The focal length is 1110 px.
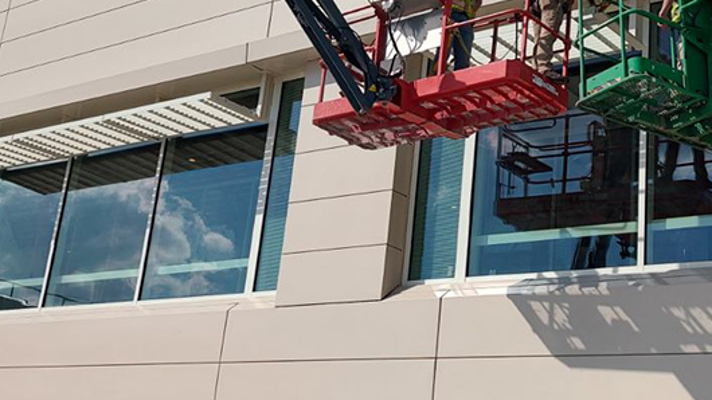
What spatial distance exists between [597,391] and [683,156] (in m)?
2.25

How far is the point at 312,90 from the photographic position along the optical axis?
12653 mm

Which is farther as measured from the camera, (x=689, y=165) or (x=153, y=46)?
(x=153, y=46)

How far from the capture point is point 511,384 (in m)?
9.96

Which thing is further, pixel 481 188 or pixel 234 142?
pixel 234 142

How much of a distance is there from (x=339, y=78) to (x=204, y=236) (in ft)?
15.4

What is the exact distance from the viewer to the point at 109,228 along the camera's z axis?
1496 cm

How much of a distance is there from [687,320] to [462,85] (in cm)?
271

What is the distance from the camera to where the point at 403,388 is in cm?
1057

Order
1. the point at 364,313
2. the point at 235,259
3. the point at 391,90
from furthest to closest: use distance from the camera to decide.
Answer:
the point at 235,259 → the point at 364,313 → the point at 391,90

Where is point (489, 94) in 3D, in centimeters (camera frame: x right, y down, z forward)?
(107, -84, 880)

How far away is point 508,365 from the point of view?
10026 mm

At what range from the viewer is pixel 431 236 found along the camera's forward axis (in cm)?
1144

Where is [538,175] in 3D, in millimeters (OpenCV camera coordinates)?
(1783, -246, 10833)

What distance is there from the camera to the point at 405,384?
10571mm

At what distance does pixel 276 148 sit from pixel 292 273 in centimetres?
197

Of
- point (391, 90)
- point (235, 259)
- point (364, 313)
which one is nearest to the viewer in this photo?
point (391, 90)

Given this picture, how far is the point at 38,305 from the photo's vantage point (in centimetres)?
1521

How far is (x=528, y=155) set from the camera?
35.8ft

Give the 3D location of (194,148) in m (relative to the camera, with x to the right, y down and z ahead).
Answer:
(-2.10, -0.68, 14.42)

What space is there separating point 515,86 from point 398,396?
3492mm

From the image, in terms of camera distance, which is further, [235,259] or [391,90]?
[235,259]

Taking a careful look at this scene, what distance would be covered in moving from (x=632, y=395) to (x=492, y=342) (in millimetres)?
1413
